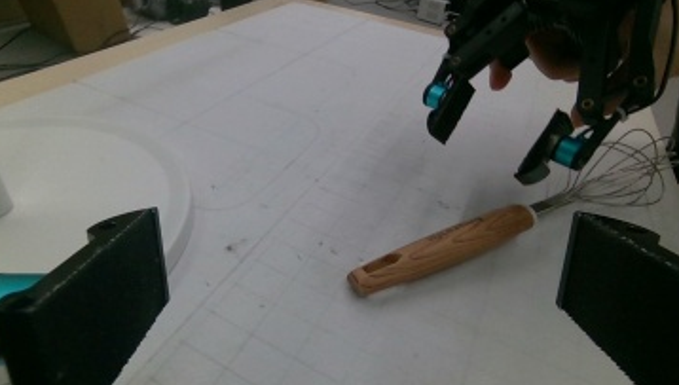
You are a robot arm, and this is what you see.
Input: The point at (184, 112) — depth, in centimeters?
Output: 34.4 cm
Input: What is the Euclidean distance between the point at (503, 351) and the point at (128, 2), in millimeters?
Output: 2467 mm
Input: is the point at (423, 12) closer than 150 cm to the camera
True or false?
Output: false
